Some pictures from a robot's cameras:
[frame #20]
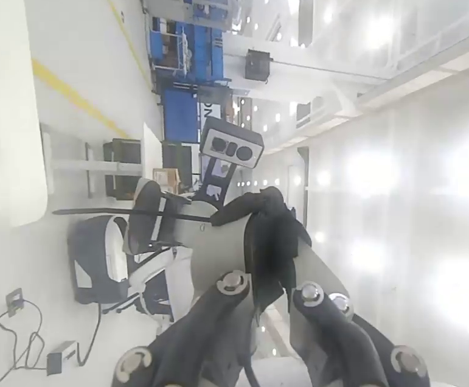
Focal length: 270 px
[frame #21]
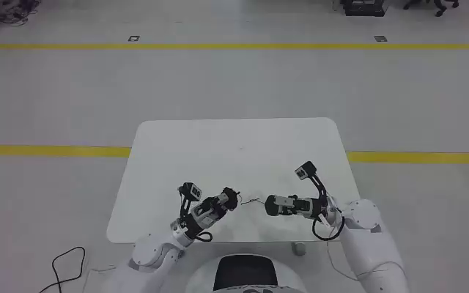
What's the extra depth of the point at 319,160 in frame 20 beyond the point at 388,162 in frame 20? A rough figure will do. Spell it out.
one hundred eighty-two centimetres

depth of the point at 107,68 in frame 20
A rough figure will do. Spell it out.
three hundred thirty-three centimetres

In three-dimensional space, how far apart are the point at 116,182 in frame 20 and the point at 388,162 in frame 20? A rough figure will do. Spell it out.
four hundred sixty-two centimetres

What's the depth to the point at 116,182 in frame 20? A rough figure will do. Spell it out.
three hundred two centimetres

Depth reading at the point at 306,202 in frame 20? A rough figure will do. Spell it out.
seven hundred centimetres

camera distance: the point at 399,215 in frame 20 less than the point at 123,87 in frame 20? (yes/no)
no

